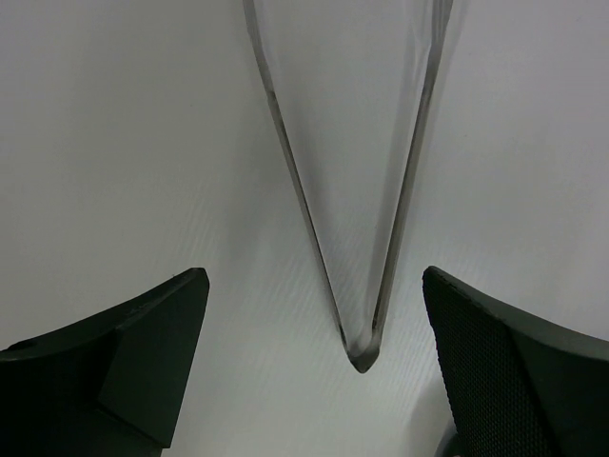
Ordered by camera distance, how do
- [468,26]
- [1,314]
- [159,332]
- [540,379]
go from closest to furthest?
[540,379]
[159,332]
[468,26]
[1,314]

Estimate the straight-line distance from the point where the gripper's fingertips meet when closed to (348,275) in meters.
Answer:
0.118

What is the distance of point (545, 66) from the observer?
0.822 feet

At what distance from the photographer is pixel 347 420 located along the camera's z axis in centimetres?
27.1

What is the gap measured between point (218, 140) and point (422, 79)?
0.479 ft

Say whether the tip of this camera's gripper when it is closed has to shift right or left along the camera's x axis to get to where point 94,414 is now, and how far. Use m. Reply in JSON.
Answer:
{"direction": "left", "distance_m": 0.045}

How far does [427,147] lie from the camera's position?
0.256m

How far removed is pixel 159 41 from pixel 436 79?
0.192 meters

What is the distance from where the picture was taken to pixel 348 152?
0.257 meters

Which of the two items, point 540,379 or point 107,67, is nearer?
point 540,379

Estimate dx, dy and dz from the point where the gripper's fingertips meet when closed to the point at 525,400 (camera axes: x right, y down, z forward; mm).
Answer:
(45, 17, -72)

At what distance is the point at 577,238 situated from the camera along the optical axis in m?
0.259

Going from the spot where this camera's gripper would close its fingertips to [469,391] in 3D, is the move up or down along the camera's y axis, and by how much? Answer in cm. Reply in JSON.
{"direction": "down", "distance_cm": 2.8}

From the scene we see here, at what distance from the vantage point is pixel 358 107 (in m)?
0.255

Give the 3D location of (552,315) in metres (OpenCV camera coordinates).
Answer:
(0.174, 0.062, 0.263)

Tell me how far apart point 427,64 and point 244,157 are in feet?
0.463

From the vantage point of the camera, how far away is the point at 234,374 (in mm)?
270

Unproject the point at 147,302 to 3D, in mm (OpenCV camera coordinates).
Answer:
(-46, 21, 106)

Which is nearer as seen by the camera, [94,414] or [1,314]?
[94,414]

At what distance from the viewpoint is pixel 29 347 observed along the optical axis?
0.073 m

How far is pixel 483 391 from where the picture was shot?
97 mm

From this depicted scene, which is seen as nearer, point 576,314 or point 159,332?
point 159,332

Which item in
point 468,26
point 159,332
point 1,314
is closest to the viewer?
point 159,332

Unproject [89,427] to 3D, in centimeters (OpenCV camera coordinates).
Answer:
(-4.5, 4.0, 7.5)

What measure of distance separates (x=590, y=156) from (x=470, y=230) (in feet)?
0.317

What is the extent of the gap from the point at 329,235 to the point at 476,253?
0.104 meters

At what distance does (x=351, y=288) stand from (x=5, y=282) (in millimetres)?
253
